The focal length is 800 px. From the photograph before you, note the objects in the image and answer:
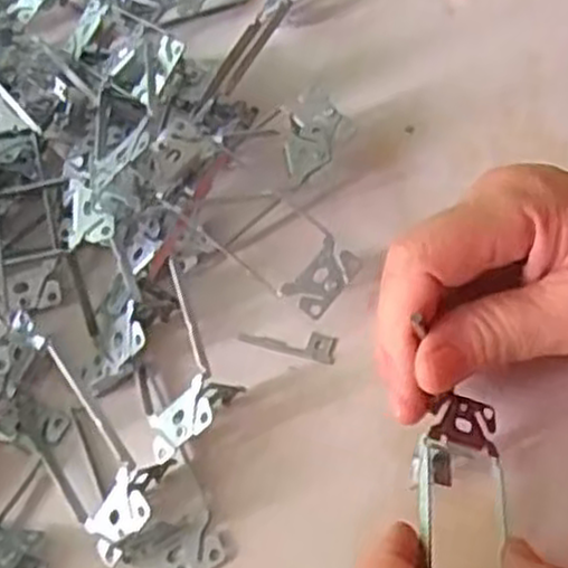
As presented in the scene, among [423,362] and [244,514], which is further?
[244,514]

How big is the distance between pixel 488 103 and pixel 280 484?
209 mm

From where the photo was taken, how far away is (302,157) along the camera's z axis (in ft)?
1.215

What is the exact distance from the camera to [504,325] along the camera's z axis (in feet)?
0.898

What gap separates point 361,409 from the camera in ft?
1.090

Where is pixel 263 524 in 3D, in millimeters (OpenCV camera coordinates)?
(-7, 90, 322)

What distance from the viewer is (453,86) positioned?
402mm

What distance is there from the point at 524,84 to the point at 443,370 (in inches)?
7.59

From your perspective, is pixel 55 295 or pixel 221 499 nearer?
pixel 221 499

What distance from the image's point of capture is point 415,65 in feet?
1.351

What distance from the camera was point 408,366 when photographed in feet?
0.909

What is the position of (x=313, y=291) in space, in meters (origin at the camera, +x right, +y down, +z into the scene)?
(0.013, 0.003, 0.346)

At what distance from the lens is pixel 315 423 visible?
1.098ft

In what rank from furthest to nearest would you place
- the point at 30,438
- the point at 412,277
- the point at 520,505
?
the point at 30,438 → the point at 520,505 → the point at 412,277

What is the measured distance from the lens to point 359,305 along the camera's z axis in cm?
35.4

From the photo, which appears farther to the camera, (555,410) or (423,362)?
(555,410)

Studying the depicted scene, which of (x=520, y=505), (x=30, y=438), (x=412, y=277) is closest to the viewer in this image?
(x=412, y=277)

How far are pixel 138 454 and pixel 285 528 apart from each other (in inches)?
2.67

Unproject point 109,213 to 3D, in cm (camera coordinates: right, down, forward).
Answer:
(-7.5, -3.2, 35.9)

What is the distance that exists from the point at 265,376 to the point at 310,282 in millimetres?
43

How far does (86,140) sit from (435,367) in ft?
0.669

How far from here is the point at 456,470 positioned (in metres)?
0.318

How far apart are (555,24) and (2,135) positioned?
11.34 inches
